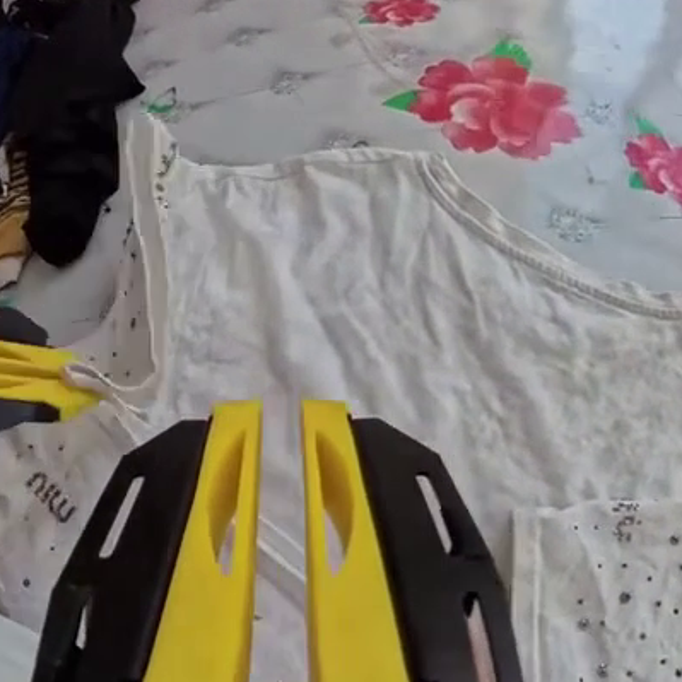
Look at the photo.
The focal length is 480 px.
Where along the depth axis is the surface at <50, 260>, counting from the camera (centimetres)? Approx. 42.4 centimetres
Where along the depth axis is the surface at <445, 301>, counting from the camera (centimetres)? Approx. 35.7 centimetres
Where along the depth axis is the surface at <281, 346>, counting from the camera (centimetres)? Approx. 35.7 centimetres
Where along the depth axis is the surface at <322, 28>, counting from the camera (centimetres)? Approx. 53.6 centimetres
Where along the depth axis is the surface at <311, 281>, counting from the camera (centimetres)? Approx. 37.7 centimetres
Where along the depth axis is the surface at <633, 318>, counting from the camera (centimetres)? Approx. 33.7 centimetres
